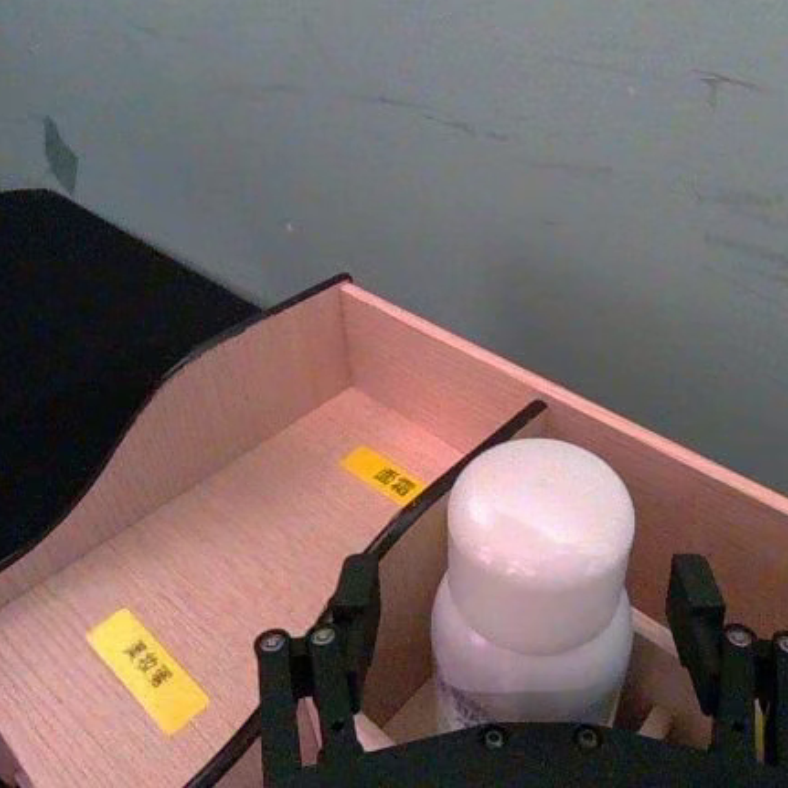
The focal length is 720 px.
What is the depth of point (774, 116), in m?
0.25
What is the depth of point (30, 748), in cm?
20.0
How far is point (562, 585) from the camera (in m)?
0.13
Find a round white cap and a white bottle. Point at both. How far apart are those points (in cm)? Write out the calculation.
Round white cap: at (538, 512), depth ≈ 13.1 cm
White bottle: at (529, 618), depth ≈ 13.1 cm
Offset across the image ≈ 2.0 cm
Depth offset = 13.1 − 13.1 = 0.0 cm
Distance = √(offset across the image² + depth offset²) = √(2.0² + 0.0²) = 2.0 cm
